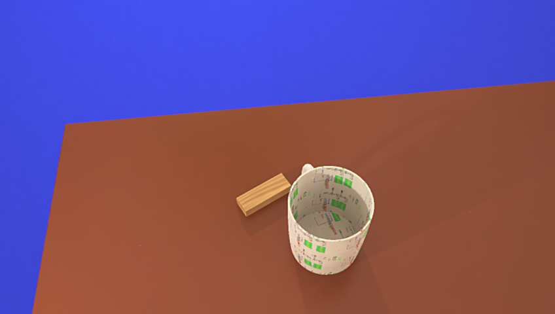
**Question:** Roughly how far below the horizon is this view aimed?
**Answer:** Approximately 56°

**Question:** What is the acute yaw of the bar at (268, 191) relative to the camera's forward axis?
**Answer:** Approximately 58°

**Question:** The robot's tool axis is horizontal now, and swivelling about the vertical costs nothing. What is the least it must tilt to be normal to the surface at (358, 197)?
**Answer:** Approximately 1°

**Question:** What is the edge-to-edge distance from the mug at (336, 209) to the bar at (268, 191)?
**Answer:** Approximately 27 millimeters

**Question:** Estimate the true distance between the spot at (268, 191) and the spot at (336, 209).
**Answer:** Approximately 96 millimeters

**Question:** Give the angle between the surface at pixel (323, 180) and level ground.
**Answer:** Approximately 89°

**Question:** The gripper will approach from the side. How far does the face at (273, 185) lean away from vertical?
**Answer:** Approximately 90°

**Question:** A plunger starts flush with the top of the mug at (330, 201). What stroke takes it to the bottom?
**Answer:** Approximately 106 millimeters

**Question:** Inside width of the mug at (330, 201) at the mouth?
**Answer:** Approximately 95 millimeters

